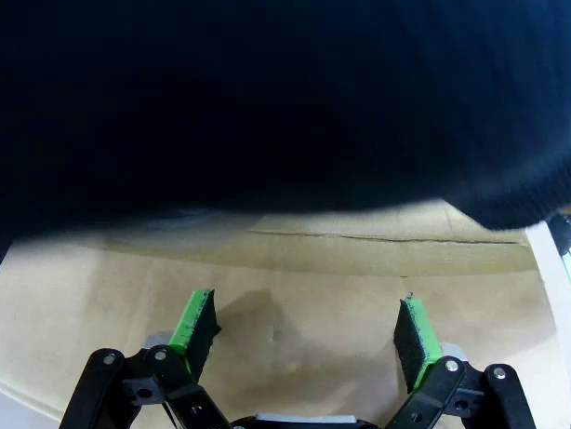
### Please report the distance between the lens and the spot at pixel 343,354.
about 14.6 centimeters

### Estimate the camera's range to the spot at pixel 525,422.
about 6.3 centimeters

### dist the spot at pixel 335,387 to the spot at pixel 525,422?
about 8.7 centimeters

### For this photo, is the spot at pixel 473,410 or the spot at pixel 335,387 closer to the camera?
the spot at pixel 473,410

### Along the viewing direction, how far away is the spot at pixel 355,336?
about 15.1 centimeters

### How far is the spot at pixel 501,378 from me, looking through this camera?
about 8.1 centimeters

